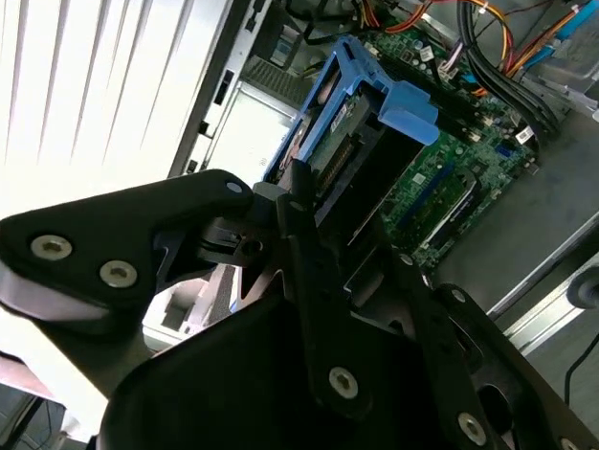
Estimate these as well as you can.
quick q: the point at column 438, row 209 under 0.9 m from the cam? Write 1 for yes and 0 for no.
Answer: 1
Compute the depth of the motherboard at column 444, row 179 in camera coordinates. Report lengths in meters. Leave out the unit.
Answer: 0.448
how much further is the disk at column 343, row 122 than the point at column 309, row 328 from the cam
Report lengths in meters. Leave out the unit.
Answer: 0.066
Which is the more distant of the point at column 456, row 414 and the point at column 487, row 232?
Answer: point at column 487, row 232
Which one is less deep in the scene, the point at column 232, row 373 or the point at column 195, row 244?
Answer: point at column 232, row 373
